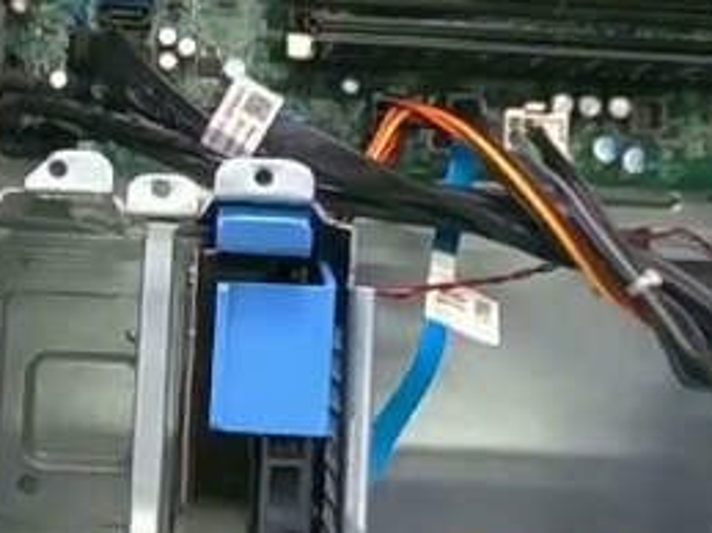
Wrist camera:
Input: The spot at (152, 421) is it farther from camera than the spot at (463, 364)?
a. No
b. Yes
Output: a. No
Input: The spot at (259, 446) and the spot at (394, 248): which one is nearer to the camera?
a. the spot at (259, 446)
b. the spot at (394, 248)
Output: a. the spot at (259, 446)
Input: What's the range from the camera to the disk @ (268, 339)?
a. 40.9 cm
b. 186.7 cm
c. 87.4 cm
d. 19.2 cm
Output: d. 19.2 cm
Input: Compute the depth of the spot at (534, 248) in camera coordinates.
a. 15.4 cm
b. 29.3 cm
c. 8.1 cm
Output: b. 29.3 cm
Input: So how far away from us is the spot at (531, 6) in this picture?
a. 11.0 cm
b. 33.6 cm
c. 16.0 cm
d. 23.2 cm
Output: b. 33.6 cm
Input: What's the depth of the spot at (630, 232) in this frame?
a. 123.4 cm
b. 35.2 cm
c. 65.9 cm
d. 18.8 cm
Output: b. 35.2 cm
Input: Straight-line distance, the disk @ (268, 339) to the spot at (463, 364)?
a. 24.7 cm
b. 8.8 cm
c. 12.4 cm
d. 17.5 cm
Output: d. 17.5 cm
